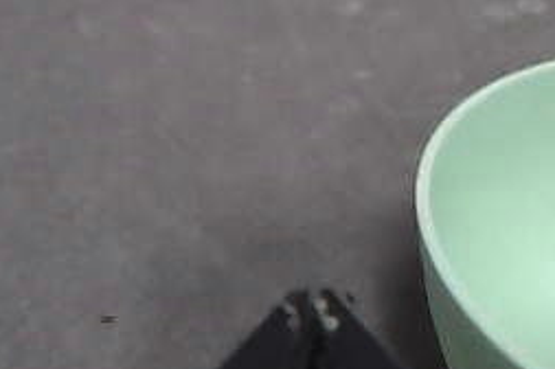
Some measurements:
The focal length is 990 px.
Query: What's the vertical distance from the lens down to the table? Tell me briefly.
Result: The camera is at 21.5 centimeters.
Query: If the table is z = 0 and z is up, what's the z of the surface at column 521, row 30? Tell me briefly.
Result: It's 0.0 centimeters up.
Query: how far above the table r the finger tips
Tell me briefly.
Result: I'd estimate 12.0 centimeters.
